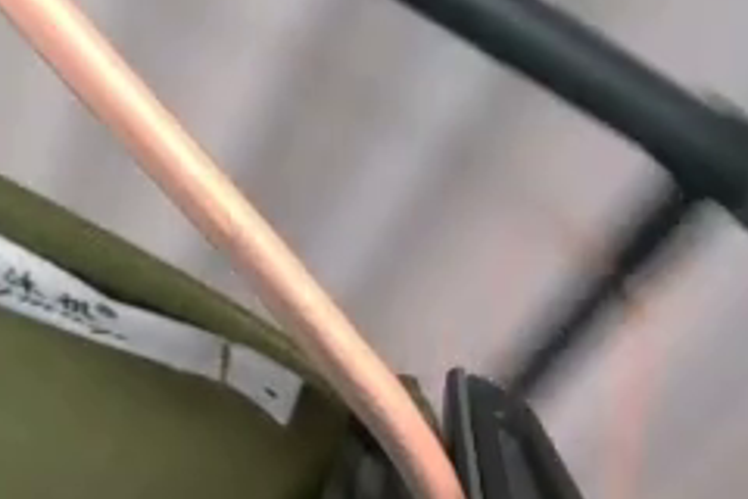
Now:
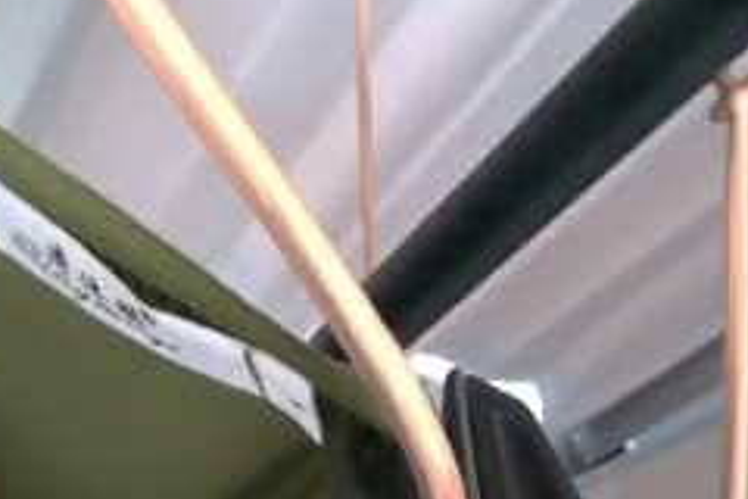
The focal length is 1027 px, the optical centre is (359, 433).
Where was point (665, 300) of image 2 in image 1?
out of view
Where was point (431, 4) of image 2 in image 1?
[613, 366]
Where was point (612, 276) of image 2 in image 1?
out of view
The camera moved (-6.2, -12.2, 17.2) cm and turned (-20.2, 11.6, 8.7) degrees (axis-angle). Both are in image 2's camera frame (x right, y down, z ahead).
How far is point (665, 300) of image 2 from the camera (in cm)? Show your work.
Same point in image 1: out of view, so can't triangulate
Depth ≈ 153.5 cm
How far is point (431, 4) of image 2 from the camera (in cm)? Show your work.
Same point in image 1: (613, 366)
Lens distortion: small
Corrected for the turn = (613, 366) rotated by (20.2, -11.6, -8.7) degrees = (370, -40)
Shift in x = 370 - 431 = -61 px
Pixels from centre = 370 - 359 = 11 px
Depth = (focal length * move right - pixels from centre * move ahead) / shift = (1027 * (-6.2) - 11 * 17.2) / (-61) = (-6367.4 - 189.2) / (-61) = -6556.6 / (-61) = 107.5 cm
